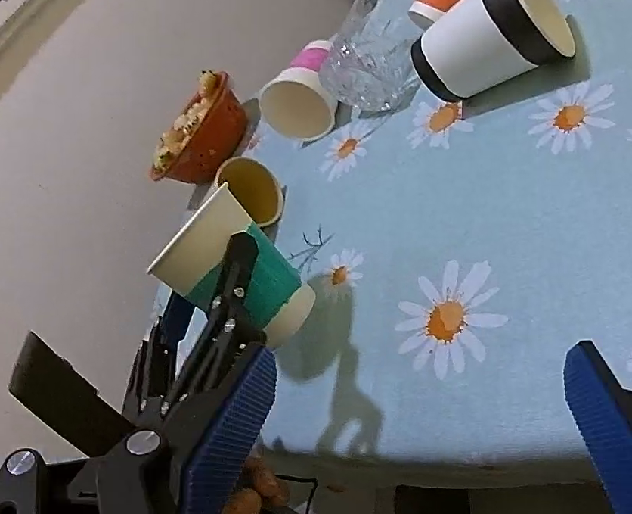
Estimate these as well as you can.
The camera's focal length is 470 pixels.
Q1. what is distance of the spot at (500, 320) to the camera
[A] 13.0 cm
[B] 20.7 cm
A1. [B]

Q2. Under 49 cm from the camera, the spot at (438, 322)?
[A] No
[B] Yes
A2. [B]

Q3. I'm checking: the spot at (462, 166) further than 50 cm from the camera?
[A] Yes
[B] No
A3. [B]

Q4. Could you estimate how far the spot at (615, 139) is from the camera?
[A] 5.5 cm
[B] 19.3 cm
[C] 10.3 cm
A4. [B]

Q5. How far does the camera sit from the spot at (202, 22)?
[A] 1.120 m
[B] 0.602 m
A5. [A]

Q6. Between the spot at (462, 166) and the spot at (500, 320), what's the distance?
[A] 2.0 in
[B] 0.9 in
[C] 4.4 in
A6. [C]

